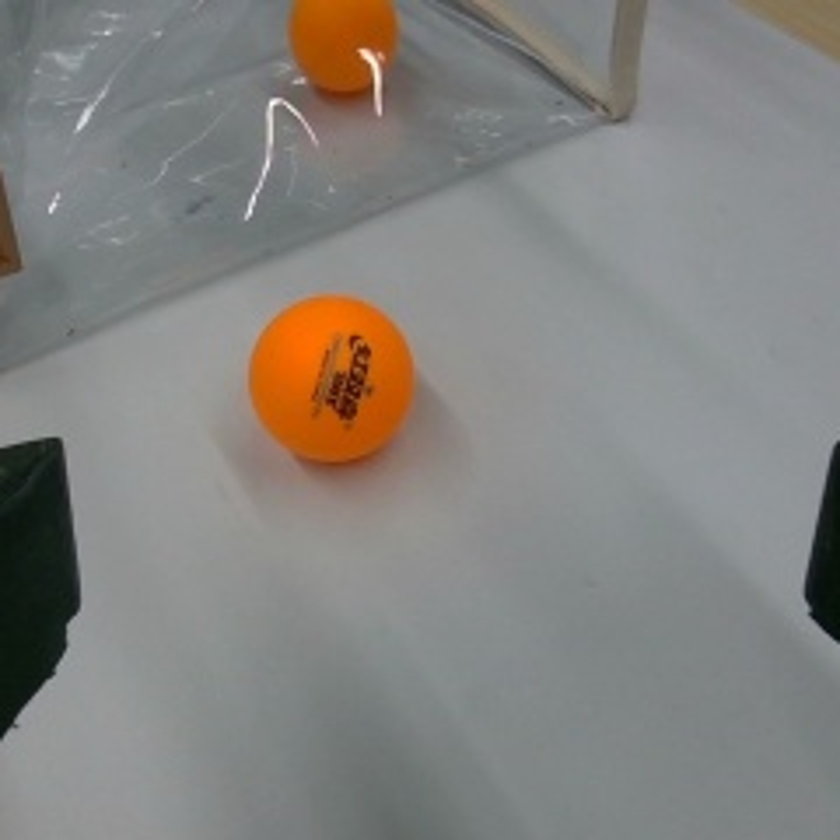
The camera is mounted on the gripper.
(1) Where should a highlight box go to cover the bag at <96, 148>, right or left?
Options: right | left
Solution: left
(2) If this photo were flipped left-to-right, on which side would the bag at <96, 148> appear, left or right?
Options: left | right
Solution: right
